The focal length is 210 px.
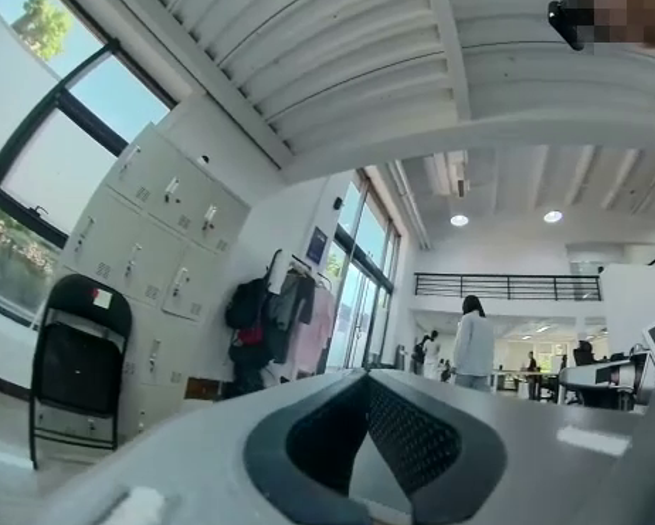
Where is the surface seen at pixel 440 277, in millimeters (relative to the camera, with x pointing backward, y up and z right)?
(-6592, -507, 3785)

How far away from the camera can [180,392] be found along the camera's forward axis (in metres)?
1.125

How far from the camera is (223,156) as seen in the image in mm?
1832

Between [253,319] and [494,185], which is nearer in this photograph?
[253,319]

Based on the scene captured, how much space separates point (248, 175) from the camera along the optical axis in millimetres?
2073

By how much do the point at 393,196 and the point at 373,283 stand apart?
2.346 meters

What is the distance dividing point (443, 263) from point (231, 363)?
6879 mm

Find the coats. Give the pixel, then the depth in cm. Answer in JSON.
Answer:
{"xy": [278, 321], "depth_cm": 199.2}

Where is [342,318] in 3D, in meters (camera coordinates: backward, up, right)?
(-4.067, -1.084, 0.273)

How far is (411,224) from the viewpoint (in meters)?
6.559

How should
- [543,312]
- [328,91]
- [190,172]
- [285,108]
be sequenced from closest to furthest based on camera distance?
[190,172] → [328,91] → [285,108] → [543,312]

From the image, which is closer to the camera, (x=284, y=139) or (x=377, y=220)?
(x=284, y=139)

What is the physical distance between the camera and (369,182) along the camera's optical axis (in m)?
4.900

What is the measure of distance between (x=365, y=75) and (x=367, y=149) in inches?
23.96

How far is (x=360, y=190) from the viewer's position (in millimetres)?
4645

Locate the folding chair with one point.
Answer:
(75, 369)

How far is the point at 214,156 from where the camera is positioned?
1.767m

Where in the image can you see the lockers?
[162, 220]

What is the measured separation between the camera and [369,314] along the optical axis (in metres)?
4.948

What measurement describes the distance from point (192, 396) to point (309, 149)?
2628 mm
